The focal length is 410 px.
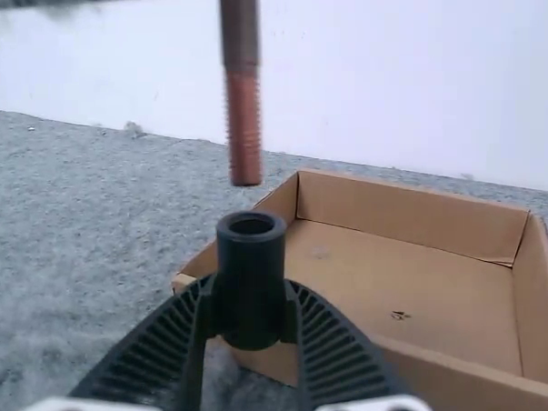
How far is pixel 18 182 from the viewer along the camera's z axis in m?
0.42

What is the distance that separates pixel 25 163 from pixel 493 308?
48.4 centimetres

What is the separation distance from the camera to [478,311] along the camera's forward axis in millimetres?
255

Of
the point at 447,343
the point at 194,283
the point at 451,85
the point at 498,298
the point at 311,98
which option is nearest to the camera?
the point at 194,283

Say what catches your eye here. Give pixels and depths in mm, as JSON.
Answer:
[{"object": "black sleeve", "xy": [250, 256], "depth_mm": 113}, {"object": "box", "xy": [413, 220], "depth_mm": 306}, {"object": "bolt", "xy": [240, 103], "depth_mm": 99}]

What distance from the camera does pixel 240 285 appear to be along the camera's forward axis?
11.6cm

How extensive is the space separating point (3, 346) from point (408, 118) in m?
0.43

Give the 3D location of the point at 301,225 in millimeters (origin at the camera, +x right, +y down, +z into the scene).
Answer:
(23, 16, 345)

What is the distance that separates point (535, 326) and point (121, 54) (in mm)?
572

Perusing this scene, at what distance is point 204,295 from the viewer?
4.53 inches

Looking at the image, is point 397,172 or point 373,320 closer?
point 373,320

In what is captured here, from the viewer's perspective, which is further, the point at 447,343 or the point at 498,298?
the point at 498,298

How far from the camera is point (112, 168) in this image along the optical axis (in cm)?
45.6

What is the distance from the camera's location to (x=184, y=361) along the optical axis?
0.09 meters

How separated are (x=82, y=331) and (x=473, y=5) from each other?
1.440 feet

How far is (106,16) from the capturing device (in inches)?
21.82

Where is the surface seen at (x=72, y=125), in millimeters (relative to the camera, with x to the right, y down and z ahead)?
(-304, -121, 620)

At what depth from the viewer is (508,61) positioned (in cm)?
41.1
